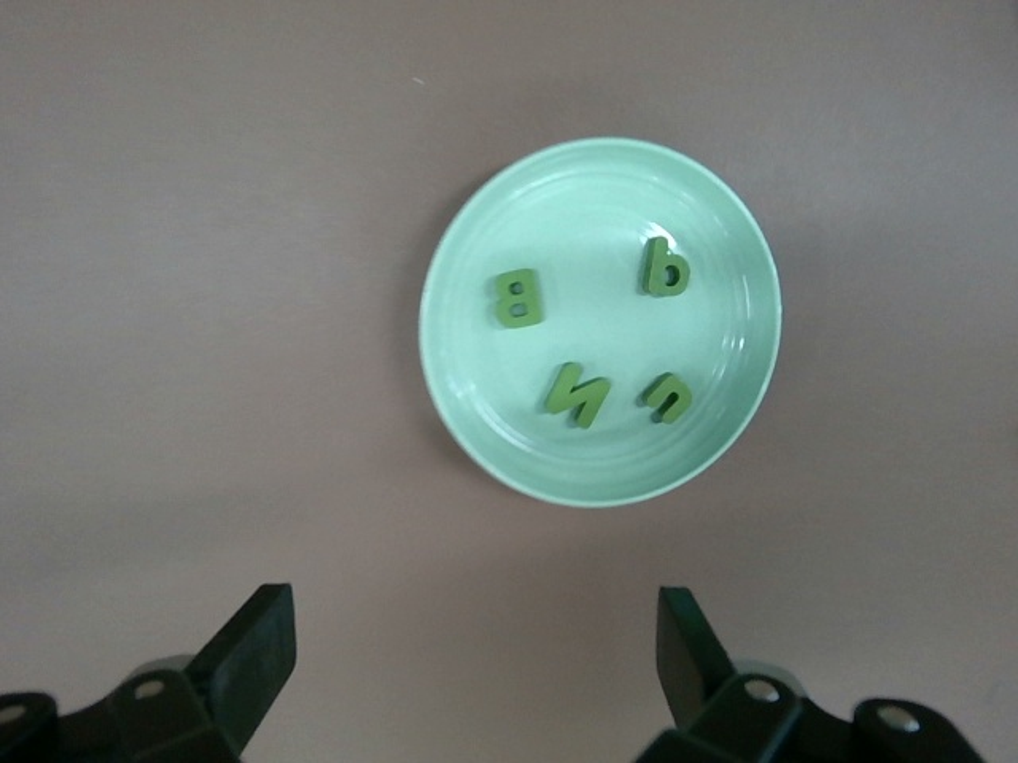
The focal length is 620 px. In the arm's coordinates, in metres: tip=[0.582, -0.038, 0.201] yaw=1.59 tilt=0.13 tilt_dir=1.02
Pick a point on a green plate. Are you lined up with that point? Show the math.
Green plate: pixel (578, 213)
Going straight down, the gripper lands at: (458, 439)
Gap right in the image ~ 0.070 m
Gap up in the image ~ 0.129 m
Image right, in the arm's axes = (cos(yaw), sin(yaw)) = (cos(1.59), sin(1.59)) = (-0.019, 1.000)
Image up, in the arm's axes = (-sin(yaw), cos(yaw)) = (-1.000, -0.019)
Move = gap right * image right + gap up * image up = 0.070 * (-0.019, 1.000) + 0.129 * (-1.000, -0.019) = (-0.130, 0.068) m
Goal = tip + move = (0.582, -0.038) + (-0.130, 0.068) = (0.452, 0.030) m
Distance to move = sqrt((-0.130)**2 + 0.068**2) = 0.147 m
Lined up (within 0.02 m)? 0.147 >= 0.02, so no
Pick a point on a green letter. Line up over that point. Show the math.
Green letter: pixel (567, 393)
Going straight down, the gripper lands at: (458, 439)
Gap right in the image ~ 0.064 m
Gap up in the image ~ 0.028 m
Image right, in the arm's axes = (cos(yaw), sin(yaw)) = (cos(1.59), sin(1.59)) = (-0.019, 1.000)
Image up, in the arm's axes = (-sin(yaw), cos(yaw)) = (-1.000, -0.019)
Move = gap right * image right + gap up * image up = 0.064 * (-0.019, 1.000) + 0.028 * (-1.000, -0.019) = (-0.029, 0.063) m
Goal = tip + move = (0.582, -0.038) + (-0.029, 0.063) = (0.553, 0.025) m
Distance to move = sqrt((-0.029)**2 + 0.063**2) = 0.069 m
Lined up before moving (within 0.02 m)? 0.069 >= 0.02, so no
